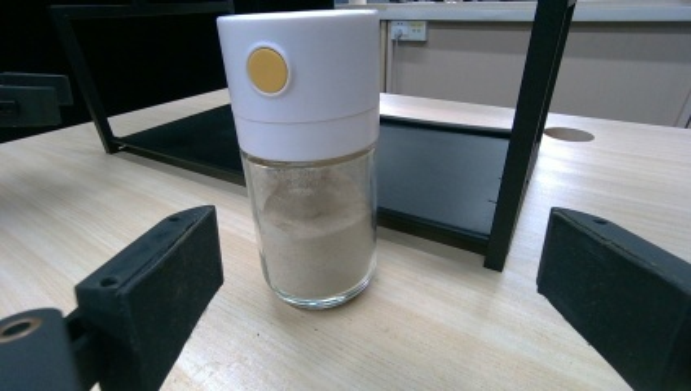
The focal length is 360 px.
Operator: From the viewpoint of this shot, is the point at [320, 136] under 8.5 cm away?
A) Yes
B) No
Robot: B) No
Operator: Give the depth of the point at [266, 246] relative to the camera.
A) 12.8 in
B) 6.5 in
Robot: B) 6.5 in
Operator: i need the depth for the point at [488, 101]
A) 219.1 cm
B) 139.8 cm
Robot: B) 139.8 cm
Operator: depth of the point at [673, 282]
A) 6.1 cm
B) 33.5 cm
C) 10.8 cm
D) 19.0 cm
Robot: A) 6.1 cm
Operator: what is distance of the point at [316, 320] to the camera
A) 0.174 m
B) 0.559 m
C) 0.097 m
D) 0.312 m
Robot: A) 0.174 m
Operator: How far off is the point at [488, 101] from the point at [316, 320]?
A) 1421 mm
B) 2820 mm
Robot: A) 1421 mm
